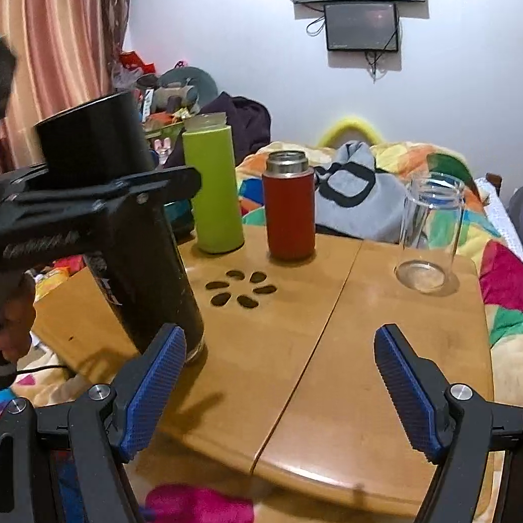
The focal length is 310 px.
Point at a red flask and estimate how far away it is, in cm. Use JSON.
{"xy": [289, 209], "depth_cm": 35.4}
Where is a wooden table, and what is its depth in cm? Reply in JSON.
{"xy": [334, 345], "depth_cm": 25.8}
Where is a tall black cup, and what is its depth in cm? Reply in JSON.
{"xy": [154, 283], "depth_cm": 18.3}
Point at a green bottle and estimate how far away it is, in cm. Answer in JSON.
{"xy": [214, 183], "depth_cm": 37.1}
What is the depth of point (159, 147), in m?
1.255
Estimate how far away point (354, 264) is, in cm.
37.0
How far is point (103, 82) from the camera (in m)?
1.708
